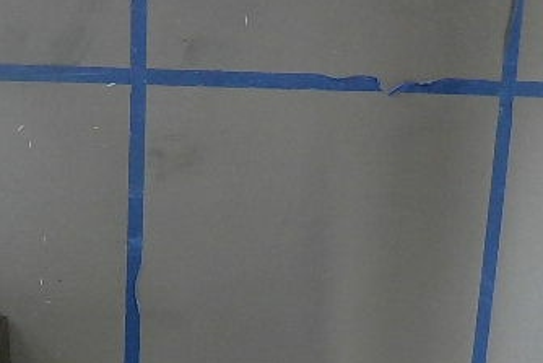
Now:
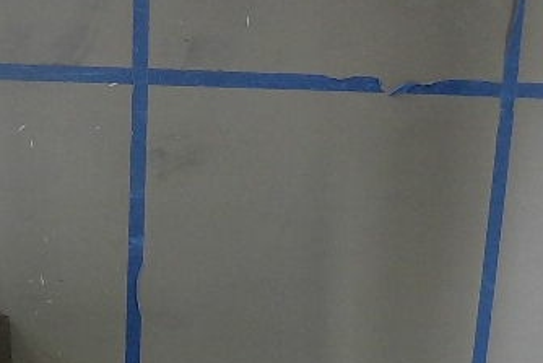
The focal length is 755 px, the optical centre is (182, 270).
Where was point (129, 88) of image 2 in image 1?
[127, 88]
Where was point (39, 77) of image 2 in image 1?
[37, 77]
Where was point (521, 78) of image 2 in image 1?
[519, 77]
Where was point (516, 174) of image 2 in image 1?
[515, 173]
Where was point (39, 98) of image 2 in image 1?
[37, 98]
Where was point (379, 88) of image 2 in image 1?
[378, 87]
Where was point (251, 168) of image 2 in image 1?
[249, 168]
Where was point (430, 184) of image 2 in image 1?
[429, 183]
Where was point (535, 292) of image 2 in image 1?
[535, 291]
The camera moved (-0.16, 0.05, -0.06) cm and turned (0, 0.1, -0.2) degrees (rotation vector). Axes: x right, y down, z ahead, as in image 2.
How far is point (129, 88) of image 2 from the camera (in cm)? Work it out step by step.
Same point in image 1: (127, 88)
Lens distortion: small
Without the rotation = (127, 88) rotated by (0, -0.1, 0.2) degrees = (126, 88)
Parallax in x = 126 - 129 = -3 px, too small to triangulate
Depth by eye ≈ 46.7 cm
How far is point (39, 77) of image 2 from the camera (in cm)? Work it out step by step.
Same point in image 1: (37, 77)
Lens distortion: small
Without the rotation = (37, 77) rotated by (0, -0.1, 0.2) degrees = (36, 76)
Parallax in x = 36 - 39 = -3 px, too small to triangulate
Depth by eye ≈ 46.2 cm
